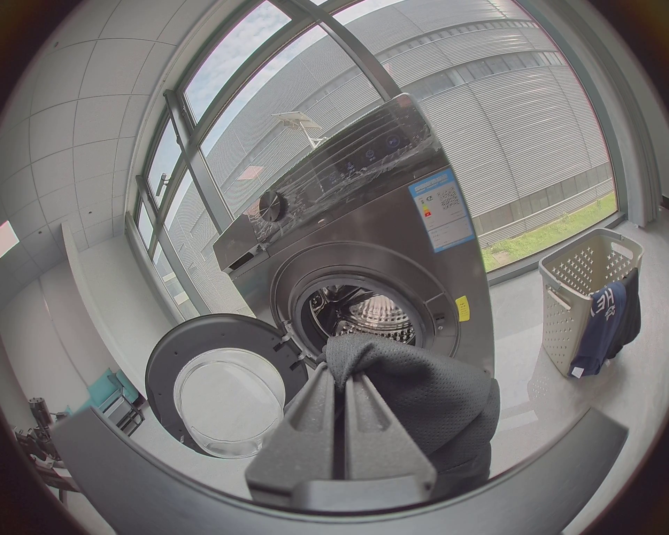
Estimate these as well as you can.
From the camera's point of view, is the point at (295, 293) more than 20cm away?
Yes
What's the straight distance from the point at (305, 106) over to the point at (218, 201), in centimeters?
~101.3cm
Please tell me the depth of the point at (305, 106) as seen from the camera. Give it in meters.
~0.864m
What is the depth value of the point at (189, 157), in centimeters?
~115.7cm
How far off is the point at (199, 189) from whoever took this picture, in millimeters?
~1221mm
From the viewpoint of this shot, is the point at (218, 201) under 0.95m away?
No
